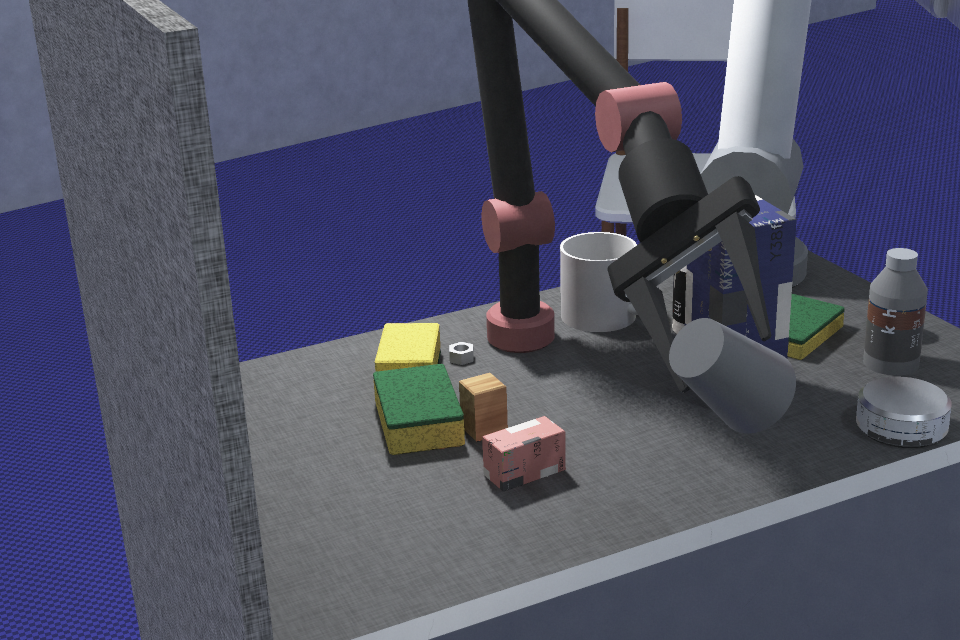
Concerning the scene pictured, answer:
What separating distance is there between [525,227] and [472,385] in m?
0.208

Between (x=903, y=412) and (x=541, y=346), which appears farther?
(x=541, y=346)

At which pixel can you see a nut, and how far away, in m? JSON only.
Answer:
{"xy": [461, 353], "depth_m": 1.465}

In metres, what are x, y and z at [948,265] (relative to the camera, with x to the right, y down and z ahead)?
(1.310, -0.152, 3.850)

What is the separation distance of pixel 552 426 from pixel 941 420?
14.23 inches

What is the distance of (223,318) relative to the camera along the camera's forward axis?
881 millimetres

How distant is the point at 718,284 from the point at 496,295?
8.120 ft

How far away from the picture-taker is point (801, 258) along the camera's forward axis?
161.5cm

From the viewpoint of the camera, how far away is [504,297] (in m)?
1.485

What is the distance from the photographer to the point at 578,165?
15.538 feet

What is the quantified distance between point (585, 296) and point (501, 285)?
0.099 metres

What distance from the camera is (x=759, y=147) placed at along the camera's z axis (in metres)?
1.554

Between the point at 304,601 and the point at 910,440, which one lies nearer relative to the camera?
the point at 304,601

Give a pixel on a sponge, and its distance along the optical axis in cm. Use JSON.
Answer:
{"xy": [418, 409], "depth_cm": 131.5}

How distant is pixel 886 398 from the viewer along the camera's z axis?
1.300 m

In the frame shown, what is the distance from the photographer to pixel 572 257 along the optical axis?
4.944ft

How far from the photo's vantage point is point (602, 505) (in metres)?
1.215

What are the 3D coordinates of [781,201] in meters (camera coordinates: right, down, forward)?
(0.340, -0.134, 1.553)

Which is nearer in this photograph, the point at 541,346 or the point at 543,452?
the point at 543,452
